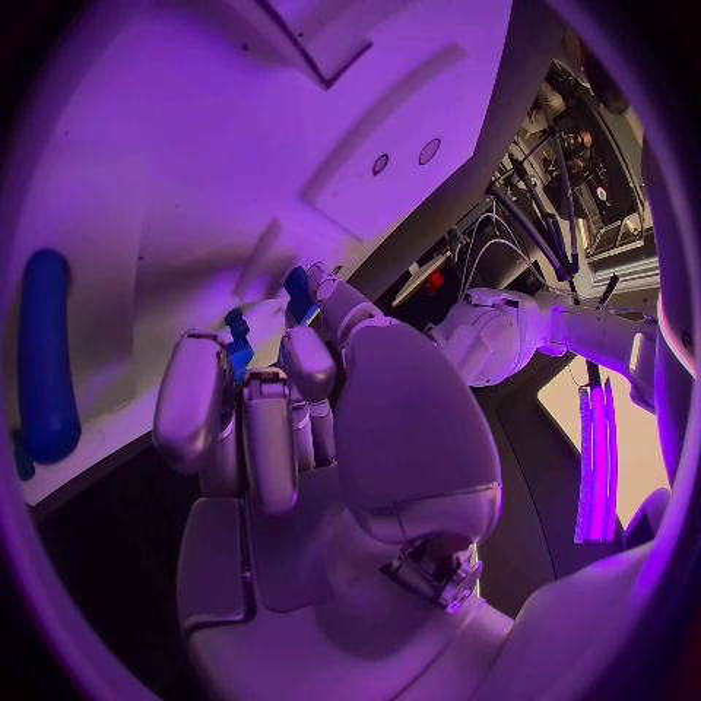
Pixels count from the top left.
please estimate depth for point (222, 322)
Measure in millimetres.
125 millimetres.
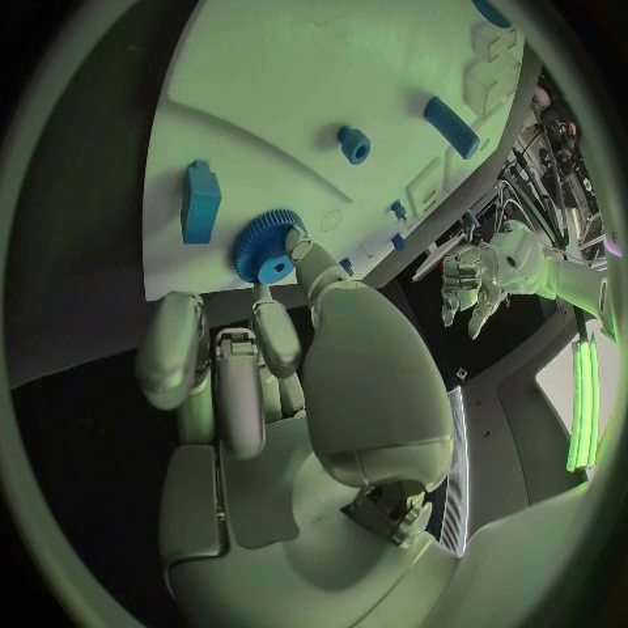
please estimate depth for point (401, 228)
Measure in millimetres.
261 millimetres.
